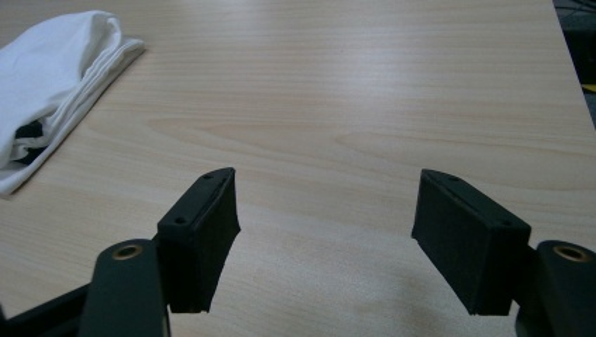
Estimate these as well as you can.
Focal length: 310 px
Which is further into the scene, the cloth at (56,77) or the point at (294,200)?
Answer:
The cloth at (56,77)
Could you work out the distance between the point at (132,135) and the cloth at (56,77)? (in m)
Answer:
About 0.110 meters
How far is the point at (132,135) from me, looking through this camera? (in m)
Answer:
About 0.225 meters
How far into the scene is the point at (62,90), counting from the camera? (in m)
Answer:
About 0.251 meters
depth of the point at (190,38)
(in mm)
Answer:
About 303 millimeters
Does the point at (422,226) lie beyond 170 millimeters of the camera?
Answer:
No
